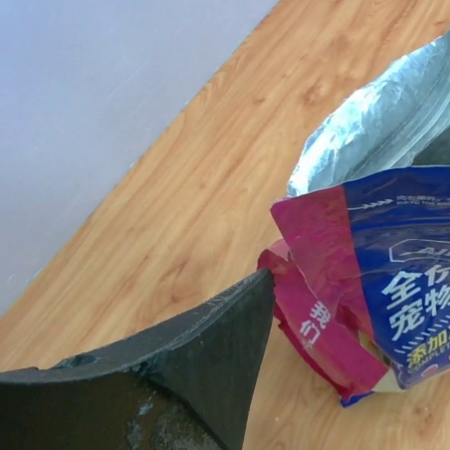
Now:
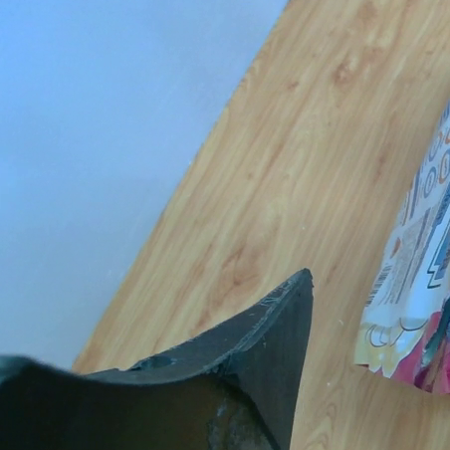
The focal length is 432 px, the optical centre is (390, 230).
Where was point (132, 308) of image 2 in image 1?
[34, 322]
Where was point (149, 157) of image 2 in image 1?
[87, 150]
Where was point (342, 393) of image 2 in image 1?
[293, 430]
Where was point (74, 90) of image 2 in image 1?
[11, 54]
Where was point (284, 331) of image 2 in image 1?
on the gripper
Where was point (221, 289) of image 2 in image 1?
[154, 305]
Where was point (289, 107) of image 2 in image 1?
[253, 121]
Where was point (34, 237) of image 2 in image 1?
out of view
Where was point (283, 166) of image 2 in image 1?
[241, 179]
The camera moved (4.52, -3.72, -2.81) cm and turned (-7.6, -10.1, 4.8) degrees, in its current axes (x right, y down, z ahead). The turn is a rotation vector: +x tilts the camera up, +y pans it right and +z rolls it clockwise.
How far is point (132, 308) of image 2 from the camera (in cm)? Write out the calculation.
Match in image 1: (34, 322)
Lens distortion: too large to triangulate
Depth ≈ 52.5 cm
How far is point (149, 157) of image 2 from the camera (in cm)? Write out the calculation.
Match in image 1: (87, 150)
Lens distortion: small
With the camera's turn undone = (87, 150) rotated by (7.6, 10.1, -4.8) degrees = (175, 121)
Disparity in y = 121 − 157 = -36 px
Pixels from centre = 121 − 230 = -109 px
Depth = (focal length × move down − pixels from centre × move ahead) ÷ disparity = (432 × (-3.72) − (-109) × (-2.81)) ÷ (-36) = (-1607.04 − 306.29) ÷ (-36) = -1913.33 ÷ (-36) = 53.1 cm
